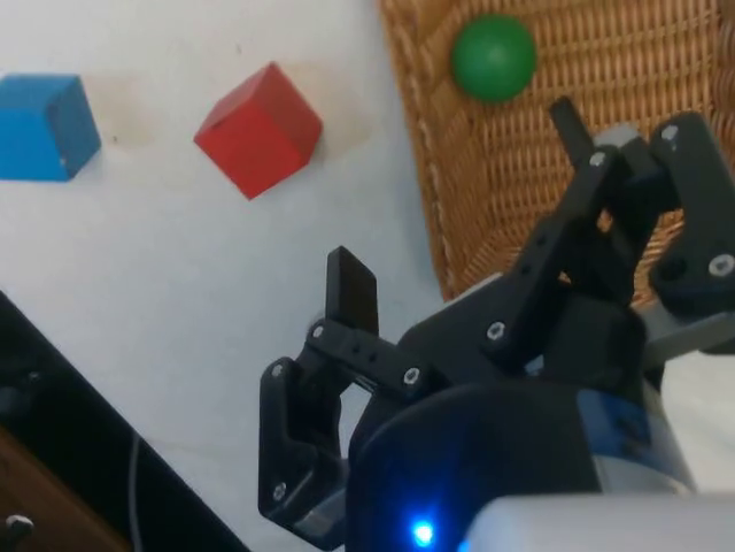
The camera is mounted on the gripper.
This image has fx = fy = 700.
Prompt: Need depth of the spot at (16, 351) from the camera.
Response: 63.8 centimeters

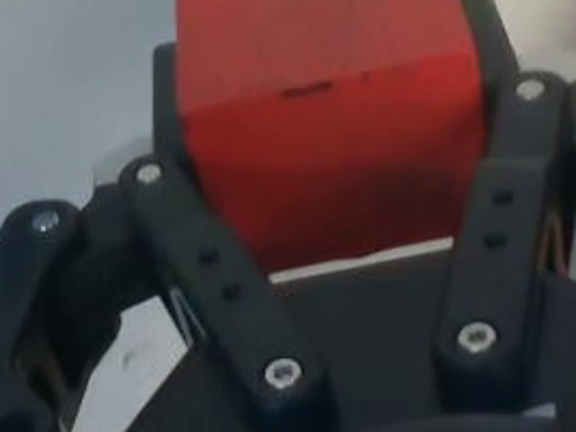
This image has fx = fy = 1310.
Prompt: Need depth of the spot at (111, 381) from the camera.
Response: 45.3 centimeters

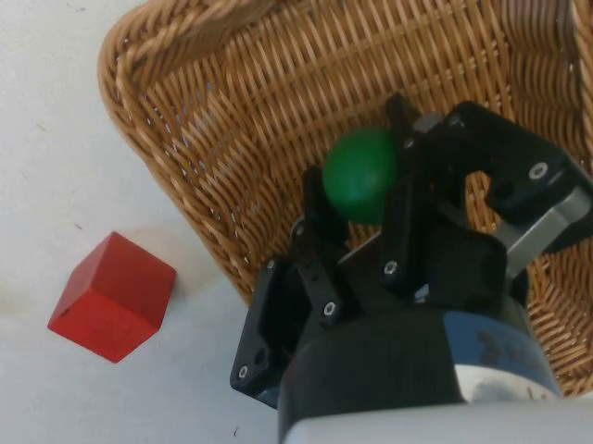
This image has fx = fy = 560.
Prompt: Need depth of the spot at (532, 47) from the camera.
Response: 23.9 centimeters

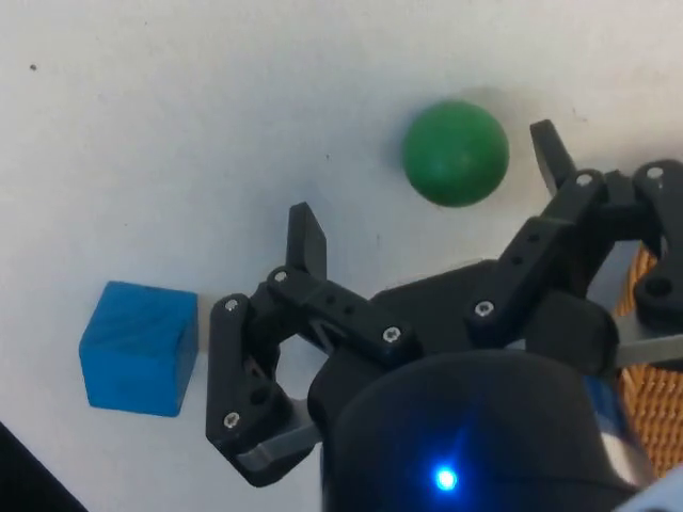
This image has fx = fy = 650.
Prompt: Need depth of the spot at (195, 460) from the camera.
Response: 48.1 centimeters

